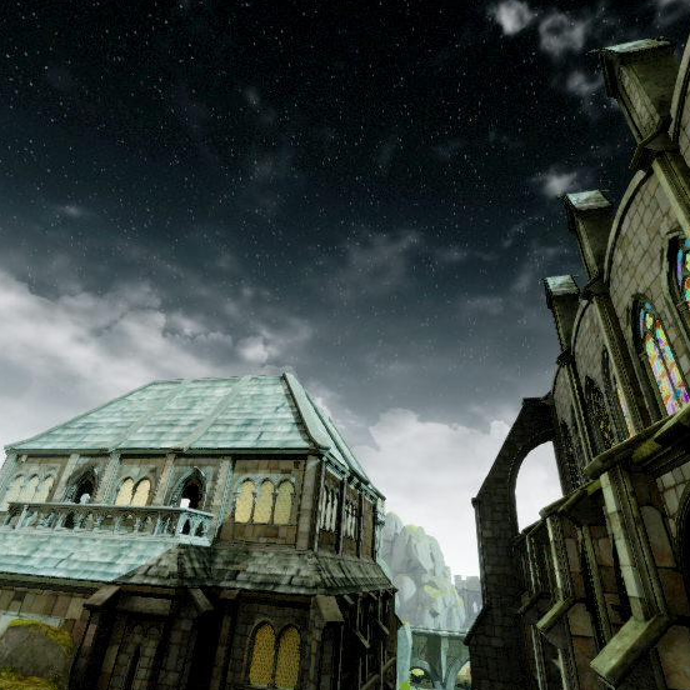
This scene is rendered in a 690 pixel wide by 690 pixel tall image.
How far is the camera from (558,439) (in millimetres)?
23202

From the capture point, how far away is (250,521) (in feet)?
59.3

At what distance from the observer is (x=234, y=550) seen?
685 inches

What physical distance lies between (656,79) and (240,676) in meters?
22.6

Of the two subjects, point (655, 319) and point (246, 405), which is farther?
point (246, 405)

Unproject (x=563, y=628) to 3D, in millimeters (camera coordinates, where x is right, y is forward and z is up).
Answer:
(5539, 10321, -7147)

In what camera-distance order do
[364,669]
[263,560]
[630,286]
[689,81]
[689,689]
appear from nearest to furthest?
[689,689] < [689,81] < [630,286] < [263,560] < [364,669]

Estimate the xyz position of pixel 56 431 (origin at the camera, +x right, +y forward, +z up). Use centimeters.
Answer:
(-1723, 2482, -514)

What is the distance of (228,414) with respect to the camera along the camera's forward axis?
23034mm

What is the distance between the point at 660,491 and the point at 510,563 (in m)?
17.9

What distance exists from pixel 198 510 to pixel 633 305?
18.2m

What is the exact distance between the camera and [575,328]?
18469 mm

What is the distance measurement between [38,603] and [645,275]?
23.6 meters

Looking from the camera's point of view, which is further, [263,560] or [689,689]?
[263,560]

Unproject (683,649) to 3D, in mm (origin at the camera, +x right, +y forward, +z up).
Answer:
(4461, 5330, -3998)

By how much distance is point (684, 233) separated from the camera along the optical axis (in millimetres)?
9493

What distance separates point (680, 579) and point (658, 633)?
0.81 metres

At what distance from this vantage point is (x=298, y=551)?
16.7m

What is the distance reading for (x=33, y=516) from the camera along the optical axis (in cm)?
1992

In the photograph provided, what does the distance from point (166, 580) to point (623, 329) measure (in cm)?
1799

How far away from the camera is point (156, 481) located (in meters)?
20.3

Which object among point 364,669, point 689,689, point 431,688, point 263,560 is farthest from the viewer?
point 431,688

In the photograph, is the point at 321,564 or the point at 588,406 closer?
the point at 321,564
